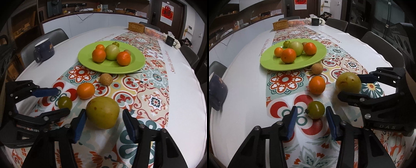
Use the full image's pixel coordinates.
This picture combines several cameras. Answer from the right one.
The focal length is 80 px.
<question>Which of the small green tomato @ column 315, row 110 and the woven box @ column 280, row 25 is at the front, depth-wise?</question>
<answer>the small green tomato</answer>
<question>Ignore everything else; how wide is the small green tomato @ column 315, row 110?</question>
<answer>27 mm</answer>
<question>Report the depth value at the black mug @ column 315, row 21.</question>
<answer>627 mm</answer>
<question>How wide must the gripper open to fit around the tan round fruit @ column 317, row 68?</question>
<answer>28 mm</answer>
